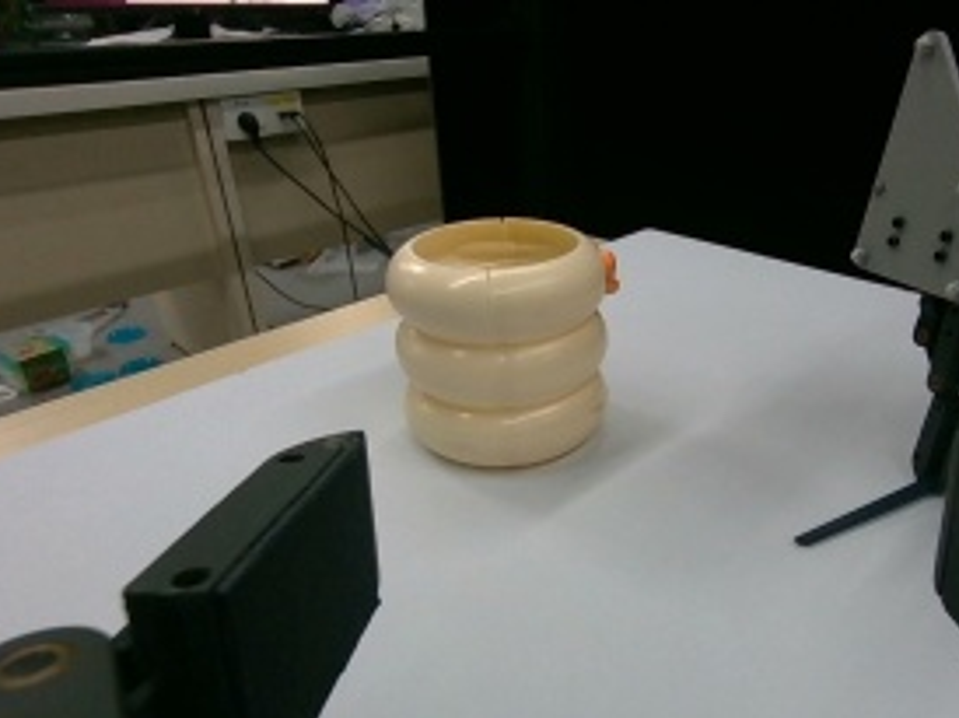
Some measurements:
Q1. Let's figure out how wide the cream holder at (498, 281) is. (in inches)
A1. About 3.9 in.

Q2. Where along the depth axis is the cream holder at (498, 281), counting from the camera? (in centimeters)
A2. Depth: 32.2 cm.

